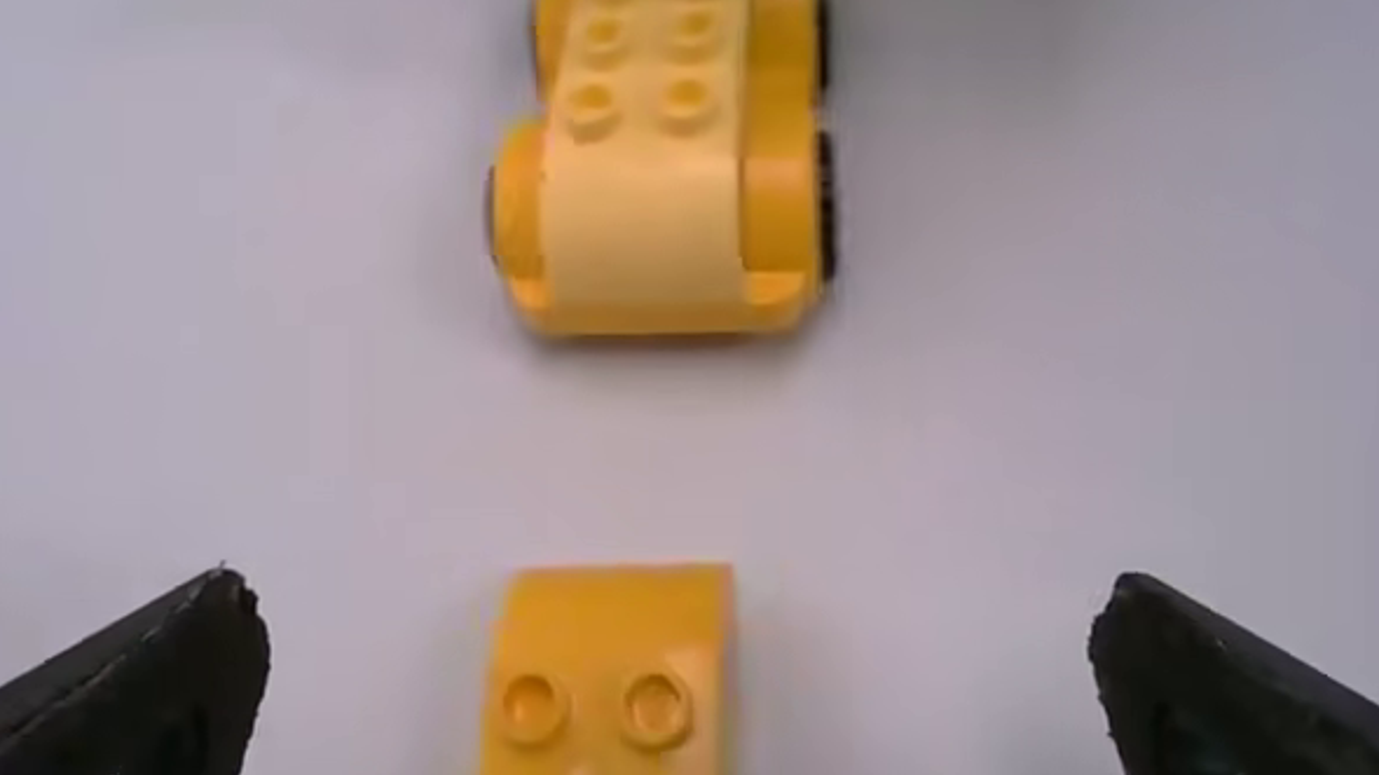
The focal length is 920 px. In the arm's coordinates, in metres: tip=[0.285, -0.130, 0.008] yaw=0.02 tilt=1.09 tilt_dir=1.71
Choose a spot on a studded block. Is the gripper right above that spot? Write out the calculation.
Studded block: pixel (602, 710)
Spot straight below the gripper: (721, 686)
Gap right in the picture ≈ -0.015 m
Gap up in the picture ≈ -0.003 m
Picture right, in the arm's axes = (cos(yaw), sin(yaw)) = (cos(0.02), sin(0.02)) = (1.000, 0.020)
Picture up, in the arm's axes = (-sin(yaw), cos(yaw)) = (-0.020, 1.000)
Move = gap right · picture right + gap up · picture up = -0.015 · (1.000, 0.020) + (-0.003) · (-0.020, 1.000) = (-0.015, -0.003) m
Goal = tip + move = (0.285, -0.130) + (-0.015, -0.003) = (0.270, -0.133) m
Distance to move = √((-0.015)² + (-0.003)²) = 0.015 m
Lined up (within 0.02 m)? 0.015 < 0.02, so yes
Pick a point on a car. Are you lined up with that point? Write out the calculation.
Car: pixel (652, 151)
Spot straight below the gripper: (721, 686)
Gap right in the picture ≈ -0.004 m
Gap up in the picture ≈ 0.075 m
Picture right, in the arm's axes = (cos(yaw), sin(yaw)) = (cos(0.02), sin(0.02)) = (1.000, 0.020)
Picture up, in the arm's axes = (-sin(yaw), cos(yaw)) = (-0.020, 1.000)
Move = gap right · picture right + gap up · picture up = -0.004 · (1.000, 0.020) + 0.075 · (-0.020, 1.000) = (-0.005, 0.075) m
Goal = tip + move = (0.285, -0.130) + (-0.005, 0.075) = (0.280, -0.055) m
Distance to move = √((-0.005)² + 0.075²) = 0.075 m
Lined up (within 0.02 m)? 0.075 ≥ 0.02, so no
